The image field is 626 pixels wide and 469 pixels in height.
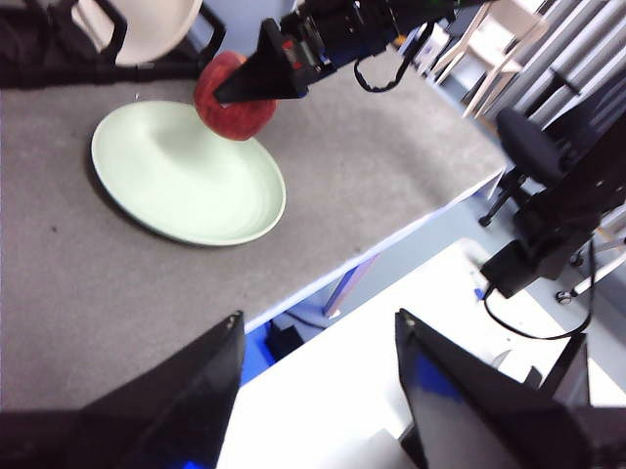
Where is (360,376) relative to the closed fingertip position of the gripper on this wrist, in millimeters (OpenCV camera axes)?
(38, 109, 312)

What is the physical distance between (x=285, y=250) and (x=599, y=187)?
356mm

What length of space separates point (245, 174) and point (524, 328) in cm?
42.3

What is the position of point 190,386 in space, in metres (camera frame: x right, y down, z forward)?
(-0.026, 0.030, 0.090)

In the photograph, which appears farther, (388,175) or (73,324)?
(388,175)

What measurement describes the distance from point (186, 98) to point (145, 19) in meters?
0.10

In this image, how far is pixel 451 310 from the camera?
0.56 metres

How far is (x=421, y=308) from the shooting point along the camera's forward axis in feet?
1.77

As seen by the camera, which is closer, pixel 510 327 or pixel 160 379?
pixel 160 379

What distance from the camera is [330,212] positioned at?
22.22 inches

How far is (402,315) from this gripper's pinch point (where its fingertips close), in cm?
2.3

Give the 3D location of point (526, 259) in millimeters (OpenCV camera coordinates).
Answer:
(272, 32, 588)

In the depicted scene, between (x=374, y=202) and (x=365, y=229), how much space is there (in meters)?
0.06

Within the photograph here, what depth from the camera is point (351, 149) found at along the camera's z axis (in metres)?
0.69

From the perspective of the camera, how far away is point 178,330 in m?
0.37

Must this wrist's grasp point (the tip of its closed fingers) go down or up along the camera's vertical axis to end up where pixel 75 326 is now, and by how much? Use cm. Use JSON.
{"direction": "down", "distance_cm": 3.8}

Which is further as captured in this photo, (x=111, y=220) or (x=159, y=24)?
(x=159, y=24)

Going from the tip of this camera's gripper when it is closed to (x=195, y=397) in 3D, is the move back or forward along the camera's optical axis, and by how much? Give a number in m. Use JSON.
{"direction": "back", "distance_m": 0.031}

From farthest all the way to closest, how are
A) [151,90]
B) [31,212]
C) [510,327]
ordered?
1. [510,327]
2. [151,90]
3. [31,212]

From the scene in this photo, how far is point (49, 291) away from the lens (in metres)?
0.34

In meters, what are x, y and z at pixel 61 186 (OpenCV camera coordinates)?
(-0.230, -0.044, 0.397)

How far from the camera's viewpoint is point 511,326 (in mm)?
578

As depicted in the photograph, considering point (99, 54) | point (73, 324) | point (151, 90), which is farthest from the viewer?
point (151, 90)

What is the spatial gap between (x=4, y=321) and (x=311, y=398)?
0.24 meters

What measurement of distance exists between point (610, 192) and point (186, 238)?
0.46 meters

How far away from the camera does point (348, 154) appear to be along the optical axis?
0.68 m

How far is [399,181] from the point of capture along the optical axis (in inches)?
27.59
